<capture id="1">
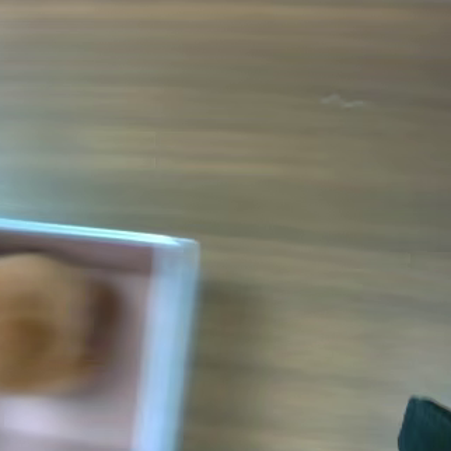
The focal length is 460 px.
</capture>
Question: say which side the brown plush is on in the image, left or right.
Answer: left

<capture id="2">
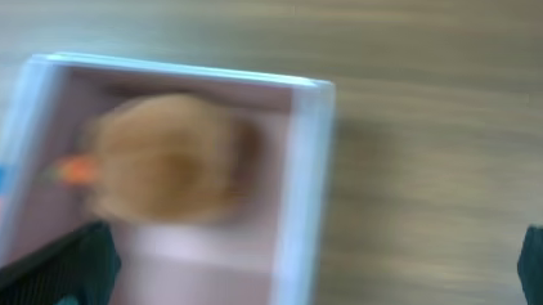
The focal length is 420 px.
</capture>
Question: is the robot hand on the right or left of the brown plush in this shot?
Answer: right

